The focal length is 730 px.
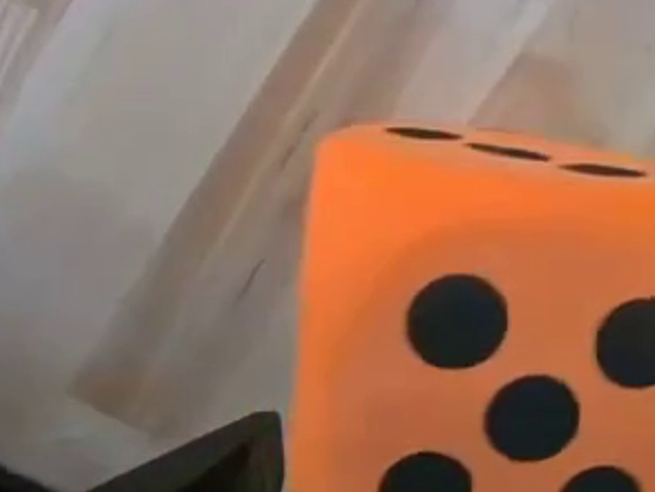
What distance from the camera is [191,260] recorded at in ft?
0.654

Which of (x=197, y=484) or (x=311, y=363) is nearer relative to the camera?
(x=197, y=484)

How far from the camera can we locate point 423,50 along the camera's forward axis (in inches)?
7.16

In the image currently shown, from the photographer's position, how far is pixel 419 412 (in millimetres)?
120

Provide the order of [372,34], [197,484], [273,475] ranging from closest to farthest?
[197,484], [273,475], [372,34]

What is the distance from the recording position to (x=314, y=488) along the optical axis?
0.128 metres

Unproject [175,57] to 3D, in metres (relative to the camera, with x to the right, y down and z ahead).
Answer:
(-0.034, -0.044, 0.186)

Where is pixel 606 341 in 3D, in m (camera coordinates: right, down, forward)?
(0.047, 0.016, 0.115)

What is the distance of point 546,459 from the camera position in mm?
121

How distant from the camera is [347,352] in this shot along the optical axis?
0.118m

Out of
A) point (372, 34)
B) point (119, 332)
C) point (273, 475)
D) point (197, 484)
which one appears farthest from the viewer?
point (119, 332)

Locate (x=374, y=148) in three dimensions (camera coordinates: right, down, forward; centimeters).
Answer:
(0.9, -1.7, 12.7)

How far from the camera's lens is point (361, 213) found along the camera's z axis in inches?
4.68

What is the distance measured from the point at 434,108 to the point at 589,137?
4.2 cm

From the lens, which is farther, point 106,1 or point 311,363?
point 106,1

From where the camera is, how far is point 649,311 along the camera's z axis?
11.3 cm

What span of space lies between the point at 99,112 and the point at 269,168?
4.1cm

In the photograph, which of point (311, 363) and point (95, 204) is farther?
point (95, 204)

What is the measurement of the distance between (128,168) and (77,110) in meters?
0.017

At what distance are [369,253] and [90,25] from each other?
105mm

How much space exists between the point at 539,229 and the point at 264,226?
9.6 cm

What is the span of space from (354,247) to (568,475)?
5.6 centimetres

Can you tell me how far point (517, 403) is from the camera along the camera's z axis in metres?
0.118
